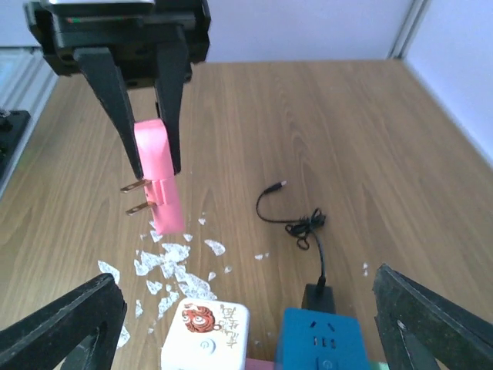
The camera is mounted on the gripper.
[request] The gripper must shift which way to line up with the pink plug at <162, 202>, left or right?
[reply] left
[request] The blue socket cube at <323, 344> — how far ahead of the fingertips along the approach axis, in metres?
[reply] 0.072
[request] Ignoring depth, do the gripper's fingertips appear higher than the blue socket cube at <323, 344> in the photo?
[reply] yes
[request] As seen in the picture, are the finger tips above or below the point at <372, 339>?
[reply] above
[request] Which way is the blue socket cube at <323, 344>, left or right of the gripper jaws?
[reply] right
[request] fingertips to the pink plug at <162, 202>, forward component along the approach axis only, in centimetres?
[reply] 7.3
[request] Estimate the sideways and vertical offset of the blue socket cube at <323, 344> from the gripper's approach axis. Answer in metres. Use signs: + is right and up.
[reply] [0.055, -0.126]
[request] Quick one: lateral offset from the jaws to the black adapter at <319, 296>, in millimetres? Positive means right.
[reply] 66
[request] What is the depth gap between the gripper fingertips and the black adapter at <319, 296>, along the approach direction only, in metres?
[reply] 0.134
